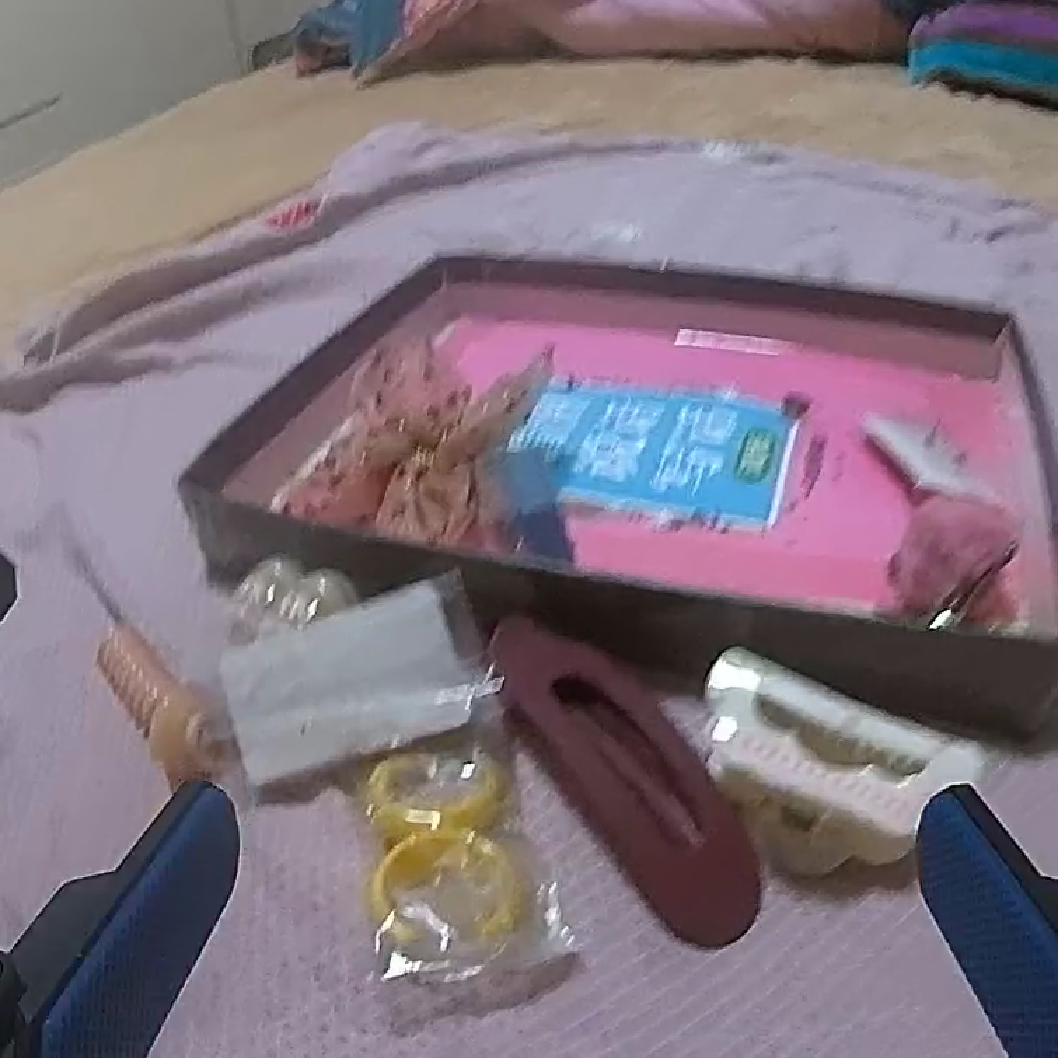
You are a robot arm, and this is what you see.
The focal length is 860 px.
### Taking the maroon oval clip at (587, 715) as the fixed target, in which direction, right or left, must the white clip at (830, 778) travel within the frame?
left

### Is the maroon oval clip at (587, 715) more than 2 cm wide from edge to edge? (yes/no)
Yes.

